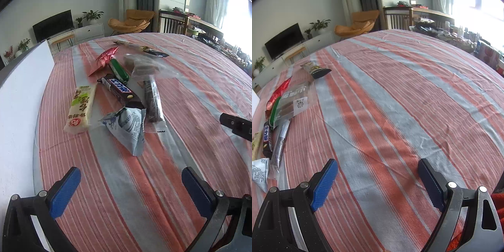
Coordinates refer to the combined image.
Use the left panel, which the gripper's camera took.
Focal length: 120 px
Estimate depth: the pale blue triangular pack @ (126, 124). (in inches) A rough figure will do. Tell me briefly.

Roughly 4 inches from the viewpoint.

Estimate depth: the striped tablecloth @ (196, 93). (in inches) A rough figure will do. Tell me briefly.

Roughly 8 inches from the viewpoint.

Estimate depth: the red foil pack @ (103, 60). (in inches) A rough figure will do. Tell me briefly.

Roughly 9 inches from the viewpoint.

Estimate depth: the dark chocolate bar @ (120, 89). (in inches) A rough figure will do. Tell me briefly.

Roughly 7 inches from the viewpoint.

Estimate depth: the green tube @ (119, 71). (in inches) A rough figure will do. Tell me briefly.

Roughly 8 inches from the viewpoint.

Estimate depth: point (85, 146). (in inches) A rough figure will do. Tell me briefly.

Roughly 6 inches from the viewpoint.

